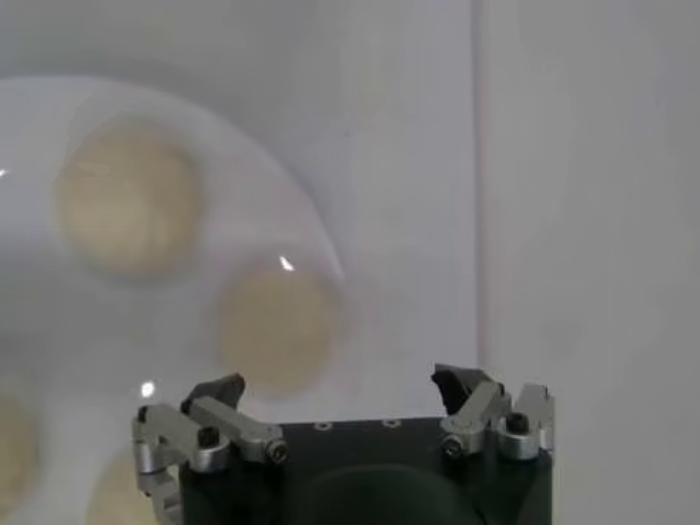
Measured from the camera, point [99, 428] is 10.6 in away.
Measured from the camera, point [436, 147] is 18.0 in away.
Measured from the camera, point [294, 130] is 14.5 in away.
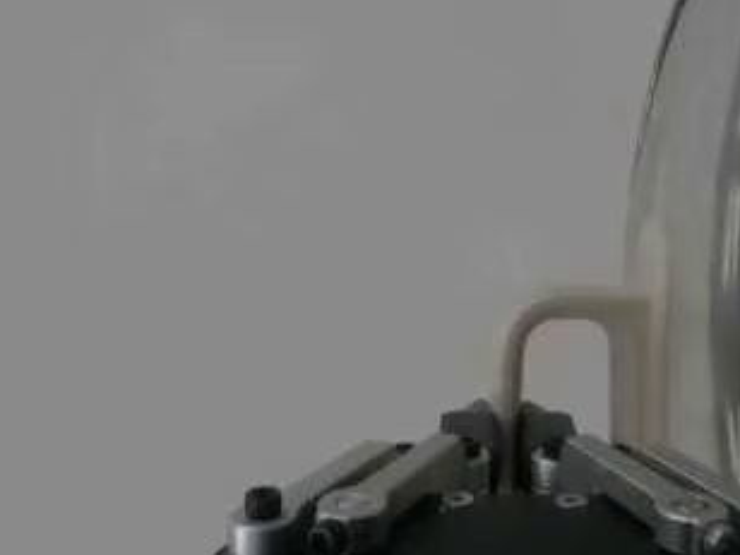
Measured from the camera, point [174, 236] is 22.1 in away.
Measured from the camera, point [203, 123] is 22.0 in away.
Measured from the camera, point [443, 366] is 21.6 in away.
